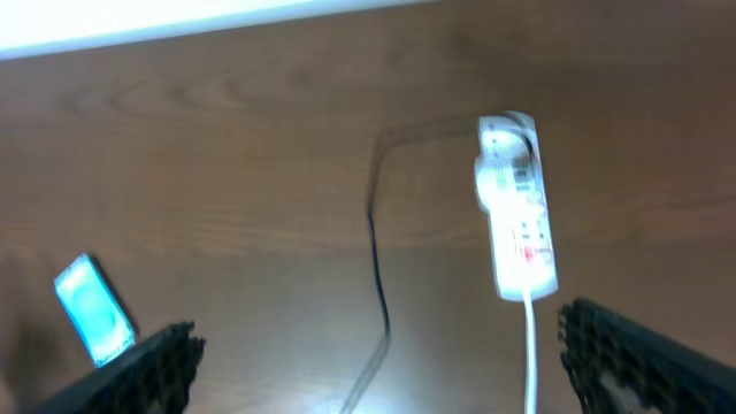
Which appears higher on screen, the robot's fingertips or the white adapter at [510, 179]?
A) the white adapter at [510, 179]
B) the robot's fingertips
A
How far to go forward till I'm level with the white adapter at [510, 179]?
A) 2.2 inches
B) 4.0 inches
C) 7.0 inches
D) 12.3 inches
D
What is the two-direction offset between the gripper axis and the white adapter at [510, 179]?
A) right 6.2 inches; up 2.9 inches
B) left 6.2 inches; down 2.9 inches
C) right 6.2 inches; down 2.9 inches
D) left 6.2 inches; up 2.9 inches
C
